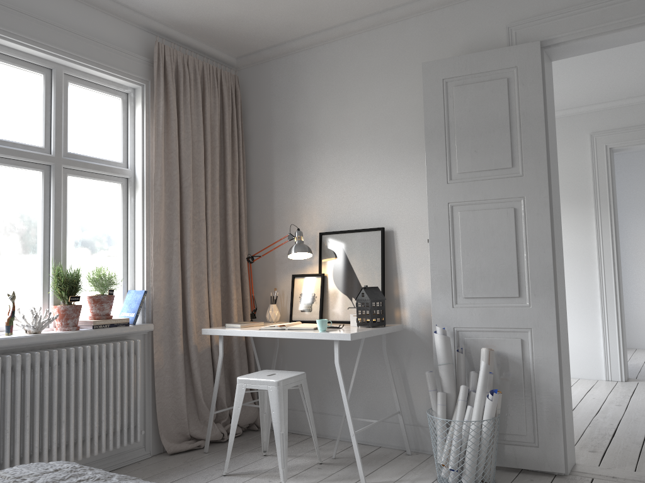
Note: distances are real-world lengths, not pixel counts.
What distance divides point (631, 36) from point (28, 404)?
3634mm

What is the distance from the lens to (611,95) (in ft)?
17.8

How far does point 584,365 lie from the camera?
568 centimetres

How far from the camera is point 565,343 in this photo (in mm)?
3115

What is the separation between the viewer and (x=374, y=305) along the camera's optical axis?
3536 millimetres

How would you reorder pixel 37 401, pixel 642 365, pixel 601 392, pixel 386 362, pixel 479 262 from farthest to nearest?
pixel 642 365
pixel 601 392
pixel 386 362
pixel 479 262
pixel 37 401

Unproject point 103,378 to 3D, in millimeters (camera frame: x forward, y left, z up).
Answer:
(3100, 1215, -775)

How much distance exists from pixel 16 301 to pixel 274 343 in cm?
173

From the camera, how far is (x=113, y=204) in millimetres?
3521

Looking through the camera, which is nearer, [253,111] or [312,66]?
[312,66]

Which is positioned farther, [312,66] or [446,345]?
[312,66]

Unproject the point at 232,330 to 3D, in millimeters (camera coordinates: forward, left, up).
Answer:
(3387, 544, -552)

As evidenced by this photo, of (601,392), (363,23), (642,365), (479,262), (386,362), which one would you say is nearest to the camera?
(479,262)

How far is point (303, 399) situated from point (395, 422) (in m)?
0.65

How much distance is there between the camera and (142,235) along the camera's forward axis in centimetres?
355

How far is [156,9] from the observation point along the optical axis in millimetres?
3517

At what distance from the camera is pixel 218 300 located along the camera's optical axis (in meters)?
3.88

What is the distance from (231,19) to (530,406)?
2.98 meters

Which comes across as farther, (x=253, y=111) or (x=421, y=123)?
(x=253, y=111)

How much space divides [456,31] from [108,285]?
2.58 meters

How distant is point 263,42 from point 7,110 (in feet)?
5.88

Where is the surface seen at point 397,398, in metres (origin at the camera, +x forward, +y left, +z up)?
(3.42, -0.46, -0.97)

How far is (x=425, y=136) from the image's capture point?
332 centimetres
